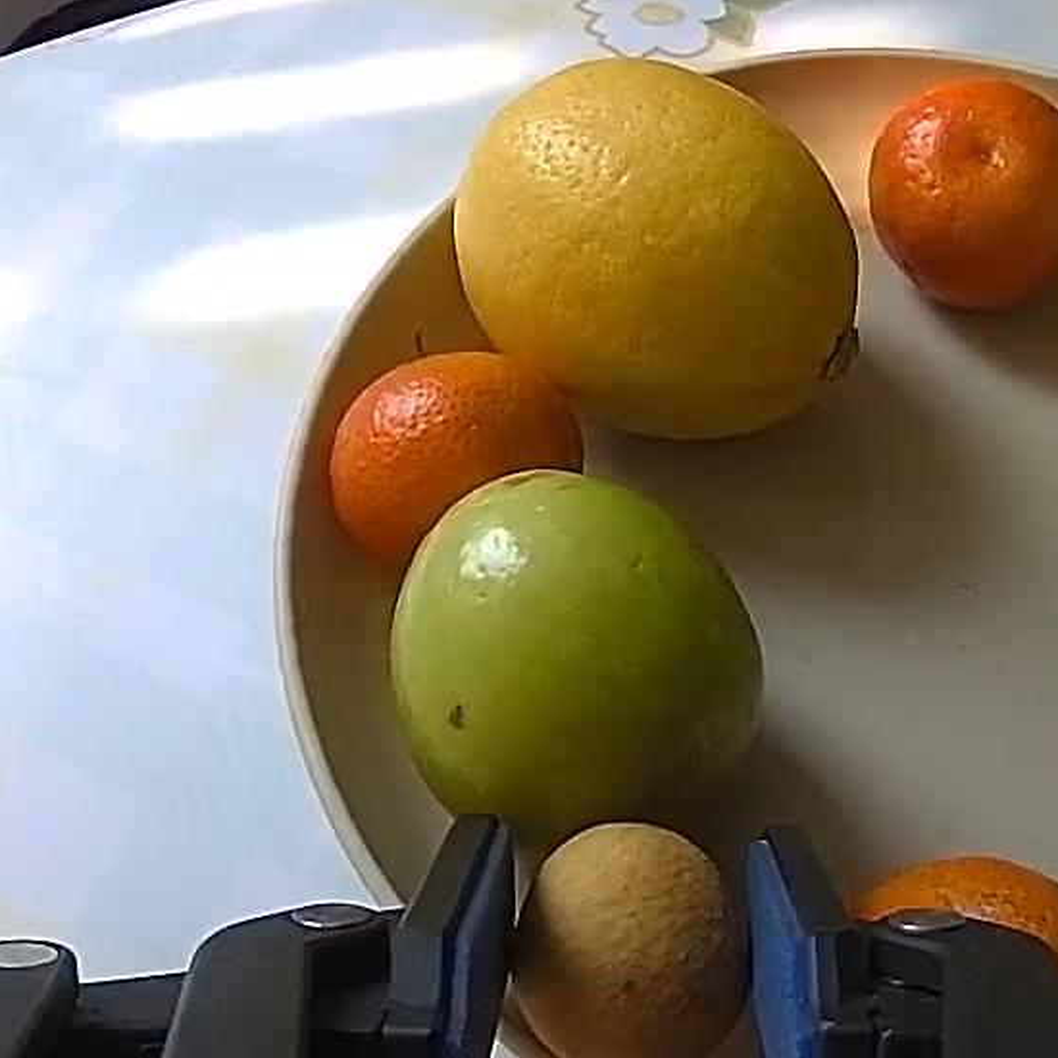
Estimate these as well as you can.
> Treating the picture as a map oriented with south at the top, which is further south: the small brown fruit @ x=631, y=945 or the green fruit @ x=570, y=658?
The green fruit.
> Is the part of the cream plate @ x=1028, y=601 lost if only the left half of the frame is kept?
Yes.
